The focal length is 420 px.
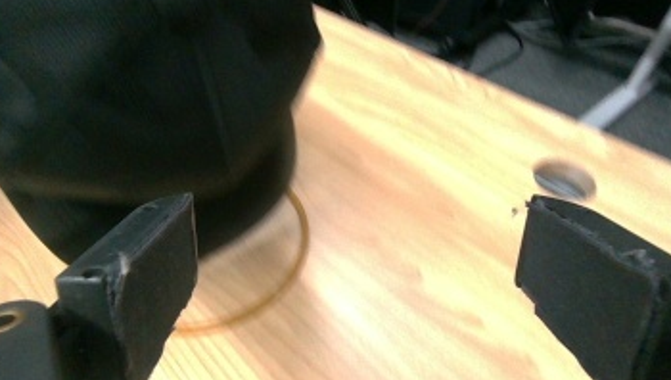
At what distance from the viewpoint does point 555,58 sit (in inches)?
66.52

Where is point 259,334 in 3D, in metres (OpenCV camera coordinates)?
(-0.049, 0.094, 0.267)

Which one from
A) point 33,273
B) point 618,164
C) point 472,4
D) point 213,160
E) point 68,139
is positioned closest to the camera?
point 68,139

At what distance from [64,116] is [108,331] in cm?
11.1

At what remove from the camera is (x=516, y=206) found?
34.6 centimetres

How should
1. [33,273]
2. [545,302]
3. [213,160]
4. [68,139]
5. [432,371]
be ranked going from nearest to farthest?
[545,302]
[68,139]
[213,160]
[432,371]
[33,273]

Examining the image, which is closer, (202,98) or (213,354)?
(202,98)

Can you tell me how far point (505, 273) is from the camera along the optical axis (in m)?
0.30

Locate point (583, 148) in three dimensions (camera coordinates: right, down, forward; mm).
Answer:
(229, -38, 395)

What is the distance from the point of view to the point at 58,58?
133 millimetres

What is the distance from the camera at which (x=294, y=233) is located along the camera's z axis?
1.063 feet

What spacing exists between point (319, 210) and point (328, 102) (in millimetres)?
151

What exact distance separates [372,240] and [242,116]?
17.9 cm

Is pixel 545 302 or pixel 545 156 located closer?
pixel 545 302

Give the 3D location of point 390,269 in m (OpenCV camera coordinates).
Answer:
(0.039, 0.058, 0.302)

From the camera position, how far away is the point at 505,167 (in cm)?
37.7

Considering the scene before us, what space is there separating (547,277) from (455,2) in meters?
1.65

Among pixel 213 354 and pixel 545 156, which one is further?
pixel 545 156

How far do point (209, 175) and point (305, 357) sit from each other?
0.14 meters

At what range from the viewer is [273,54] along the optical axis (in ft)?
0.57

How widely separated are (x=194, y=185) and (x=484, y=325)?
205mm

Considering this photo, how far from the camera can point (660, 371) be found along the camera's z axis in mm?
66

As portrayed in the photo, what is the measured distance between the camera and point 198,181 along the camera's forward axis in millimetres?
179
